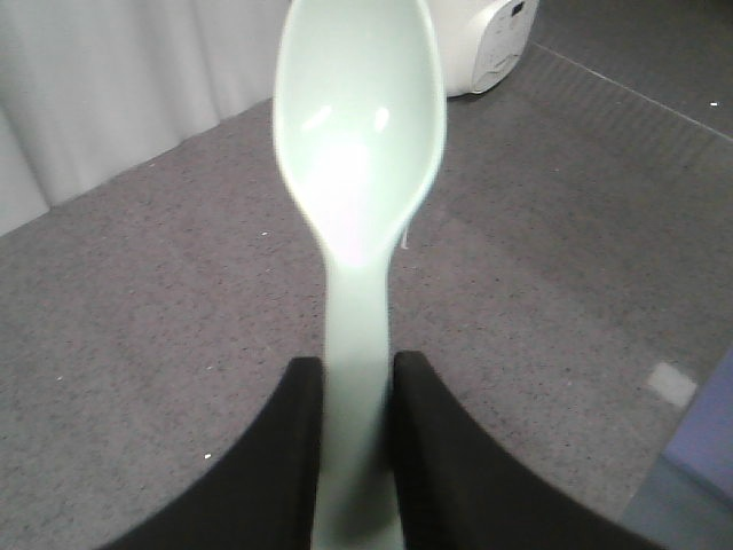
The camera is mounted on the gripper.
Distance from camera to the point at (678,389): does it exceed 820mm?
=> Nope.
Distance from camera to the point at (608,293): does it exceed 1000mm?
=> Nope.
Distance from camera to the point at (173,254): does it exceed 1200mm?
=> Nope.
Distance from camera to the point at (132,374): does it exceed 1100mm?
=> Nope.
